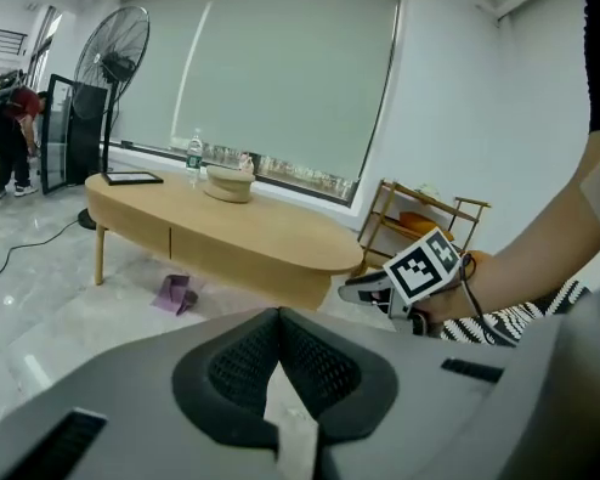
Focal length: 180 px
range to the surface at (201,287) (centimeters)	81.2
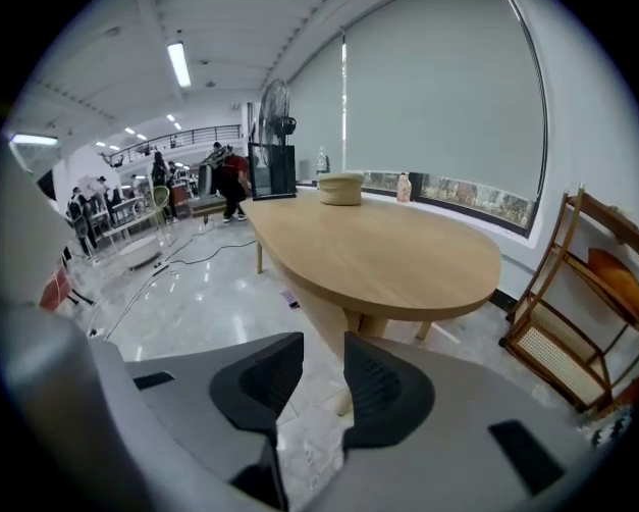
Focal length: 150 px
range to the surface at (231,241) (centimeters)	161.7
